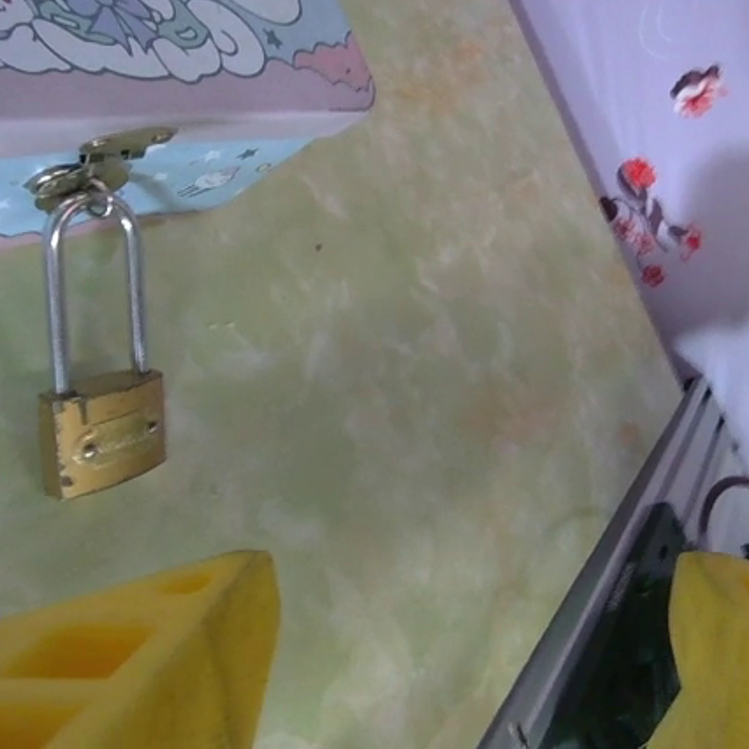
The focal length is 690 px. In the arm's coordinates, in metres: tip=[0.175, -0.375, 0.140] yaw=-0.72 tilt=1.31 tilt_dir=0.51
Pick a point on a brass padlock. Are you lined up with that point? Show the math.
Brass padlock: at (101, 422)
Spot straight below the gripper: (49, 648)
Gap right in the picture ~ -0.015 m (measured in the arm's xy plane; from this camera angle, the point appears right of the landing spot)
Gap up in the picture ~ 0.046 m
Picture right, in the arm's axes = (cos(yaw), sin(yaw)) = (cos(-0.72), sin(-0.72)) = (0.752, -0.659)
Picture up, in the arm's axes = (-sin(yaw), cos(yaw)) = (0.659, 0.752)
Move = gap right * picture right + gap up * picture up = -0.015 * (0.752, -0.659) + 0.046 * (0.659, 0.752) = (0.019, 0.044) m
Target = tip + move = (0.175, -0.375) + (0.019, 0.044) = (0.194, -0.331) m
Length of the move = sqrt(0.019**2 + 0.044**2) = 0.048 m
Lined up (within 0.02 m)? 0.048 >= 0.02, so no
